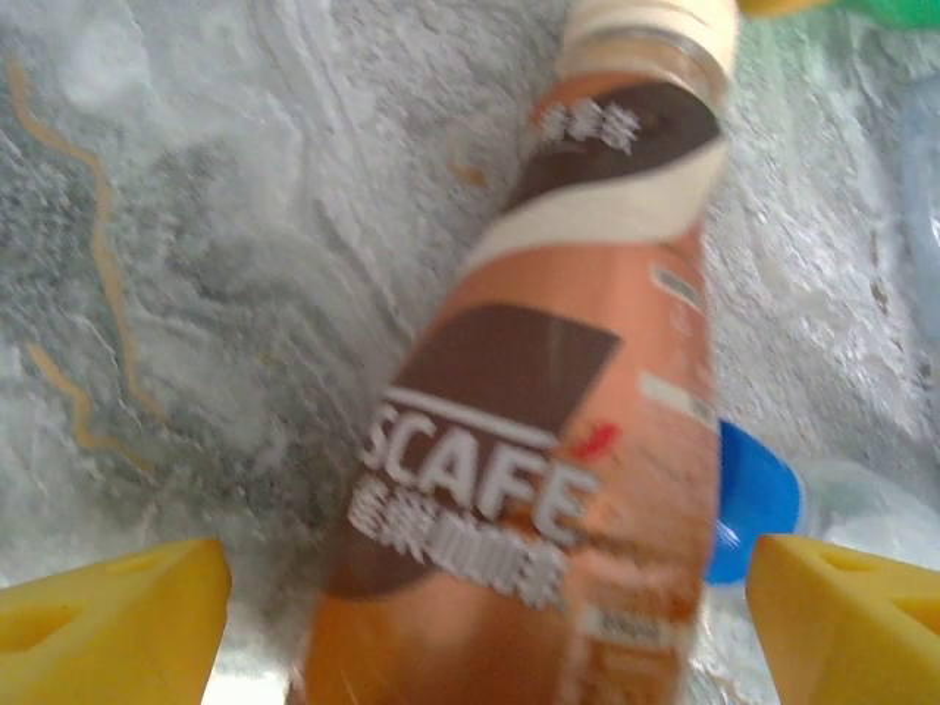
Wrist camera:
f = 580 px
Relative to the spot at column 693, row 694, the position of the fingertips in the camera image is higher.
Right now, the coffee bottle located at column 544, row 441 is 3.2 cm from the gripper tips.
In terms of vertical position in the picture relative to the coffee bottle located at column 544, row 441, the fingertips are further down.
